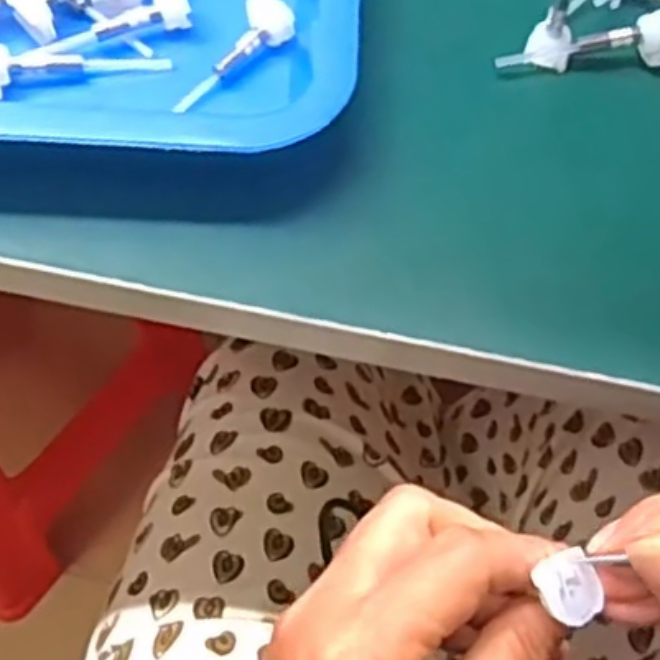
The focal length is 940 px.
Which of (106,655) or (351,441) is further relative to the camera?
(351,441)

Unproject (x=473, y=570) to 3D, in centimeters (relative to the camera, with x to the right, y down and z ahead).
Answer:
(3.7, 6.2, 24.4)

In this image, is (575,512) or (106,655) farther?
(575,512)

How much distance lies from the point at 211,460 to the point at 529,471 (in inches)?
8.50

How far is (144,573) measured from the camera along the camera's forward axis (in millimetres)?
500

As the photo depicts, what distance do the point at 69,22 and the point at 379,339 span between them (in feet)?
0.561

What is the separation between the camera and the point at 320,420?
1.825 feet

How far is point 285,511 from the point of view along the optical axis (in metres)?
0.504

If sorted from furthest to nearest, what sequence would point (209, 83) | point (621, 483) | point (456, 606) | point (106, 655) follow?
point (621, 483) > point (106, 655) > point (209, 83) > point (456, 606)

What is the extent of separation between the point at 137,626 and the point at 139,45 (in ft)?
0.935

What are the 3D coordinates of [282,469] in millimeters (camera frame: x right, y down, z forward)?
(-26, 78, 524)

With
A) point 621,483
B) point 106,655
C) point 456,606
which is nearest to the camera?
point 456,606

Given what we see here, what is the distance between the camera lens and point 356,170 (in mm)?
335

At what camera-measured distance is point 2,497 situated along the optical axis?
845mm

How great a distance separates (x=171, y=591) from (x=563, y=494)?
0.807 ft

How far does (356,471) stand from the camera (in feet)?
1.779

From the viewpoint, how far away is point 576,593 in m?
0.254

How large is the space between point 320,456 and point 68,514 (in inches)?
20.70

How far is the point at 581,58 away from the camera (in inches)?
14.14

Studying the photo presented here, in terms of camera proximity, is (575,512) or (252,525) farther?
(575,512)

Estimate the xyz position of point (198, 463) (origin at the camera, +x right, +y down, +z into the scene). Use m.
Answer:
(-0.075, 0.076, 0.537)

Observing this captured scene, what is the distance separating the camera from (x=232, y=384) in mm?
577

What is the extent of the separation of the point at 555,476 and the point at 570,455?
16 mm
